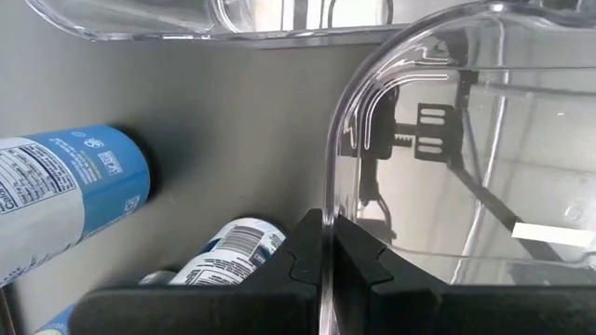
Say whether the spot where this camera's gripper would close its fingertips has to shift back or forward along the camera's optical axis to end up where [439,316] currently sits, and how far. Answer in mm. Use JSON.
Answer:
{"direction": "back", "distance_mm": 73}

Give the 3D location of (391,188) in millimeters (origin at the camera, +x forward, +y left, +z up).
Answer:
(184, -55, -11)

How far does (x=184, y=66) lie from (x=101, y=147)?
70mm

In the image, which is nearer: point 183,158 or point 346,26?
point 346,26

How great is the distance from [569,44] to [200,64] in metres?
0.198

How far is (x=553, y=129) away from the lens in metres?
0.158

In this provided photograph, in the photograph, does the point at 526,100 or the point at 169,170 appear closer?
the point at 526,100

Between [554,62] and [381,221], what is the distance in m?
0.122

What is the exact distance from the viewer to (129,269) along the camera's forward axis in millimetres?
241

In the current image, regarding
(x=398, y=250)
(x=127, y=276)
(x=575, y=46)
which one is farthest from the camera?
(x=127, y=276)

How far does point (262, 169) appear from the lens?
19.6cm

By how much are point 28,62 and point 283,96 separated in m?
0.188

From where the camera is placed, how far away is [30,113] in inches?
8.77

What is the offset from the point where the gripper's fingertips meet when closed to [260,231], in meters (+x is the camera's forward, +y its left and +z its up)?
(0.076, 0.035, -0.018)

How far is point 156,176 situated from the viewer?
0.214 metres

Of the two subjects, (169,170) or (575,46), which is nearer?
(575,46)

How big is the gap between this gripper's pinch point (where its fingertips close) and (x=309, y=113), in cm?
8.9

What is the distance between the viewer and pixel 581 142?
15.7 cm

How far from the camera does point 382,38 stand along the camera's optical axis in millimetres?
162

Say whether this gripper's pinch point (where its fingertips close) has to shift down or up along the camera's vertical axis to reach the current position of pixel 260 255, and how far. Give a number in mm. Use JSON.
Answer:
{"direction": "down", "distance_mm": 27}

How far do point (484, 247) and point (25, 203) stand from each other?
0.776ft

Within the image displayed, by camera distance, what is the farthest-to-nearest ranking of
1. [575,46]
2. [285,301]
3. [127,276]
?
[127,276]
[575,46]
[285,301]

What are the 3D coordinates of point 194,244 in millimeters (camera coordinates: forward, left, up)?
(222, 79, -54)

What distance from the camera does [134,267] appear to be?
240 mm

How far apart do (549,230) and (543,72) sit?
0.089 meters

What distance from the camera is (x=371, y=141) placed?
0.586ft

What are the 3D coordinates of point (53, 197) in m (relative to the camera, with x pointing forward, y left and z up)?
(0.138, 0.114, -0.012)
